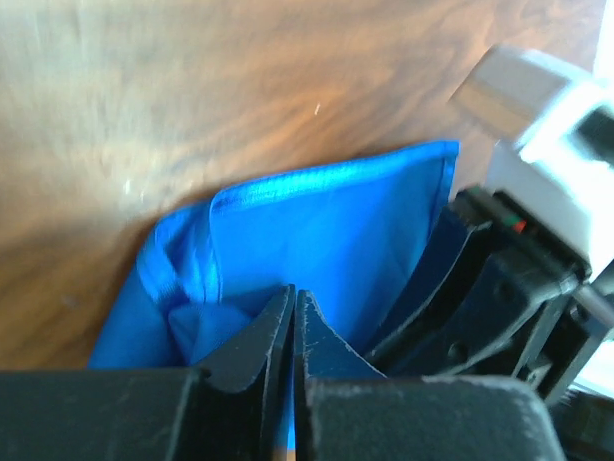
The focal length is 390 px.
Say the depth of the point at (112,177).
104 mm

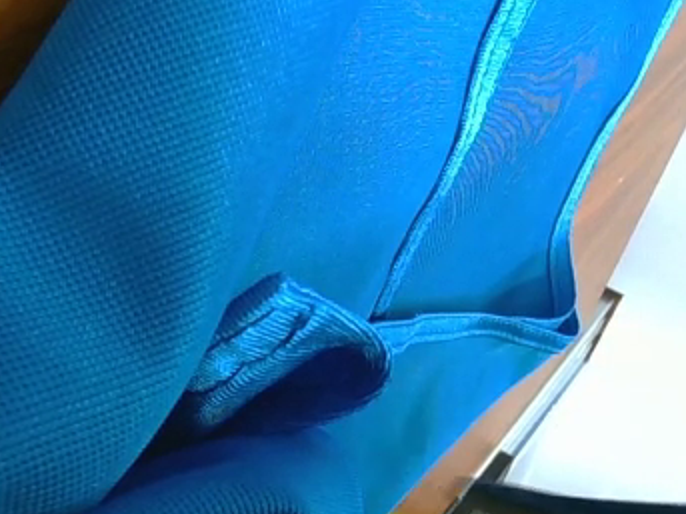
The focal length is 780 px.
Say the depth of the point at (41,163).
64 mm

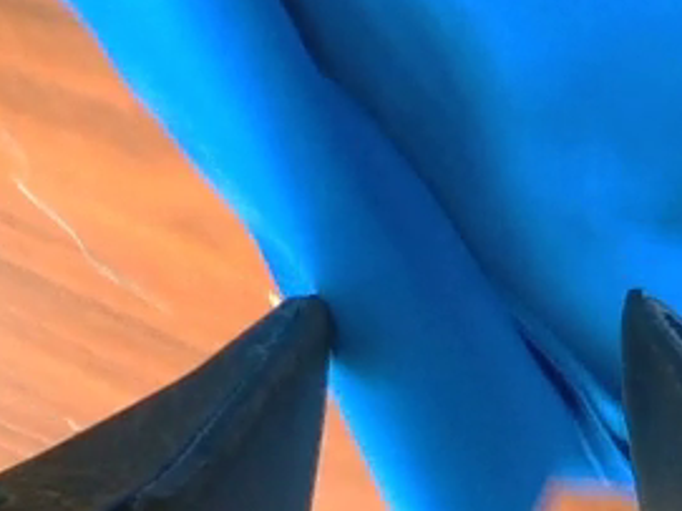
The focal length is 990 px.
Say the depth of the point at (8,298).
275 mm

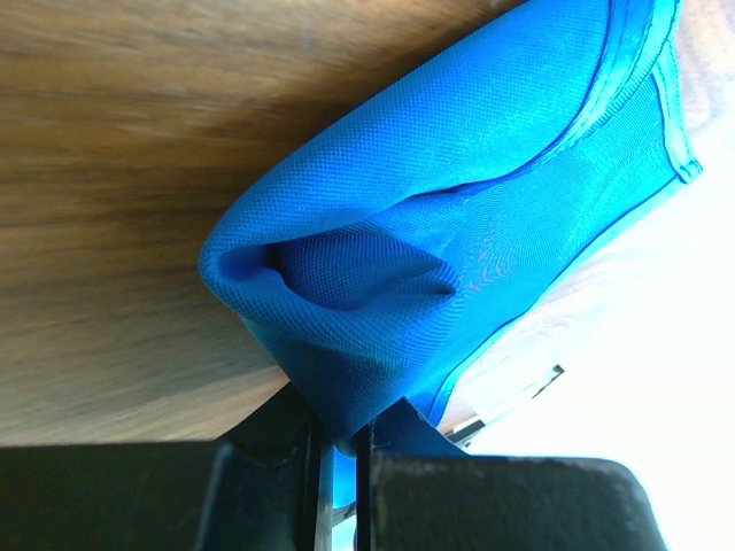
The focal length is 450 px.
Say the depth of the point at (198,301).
99 mm

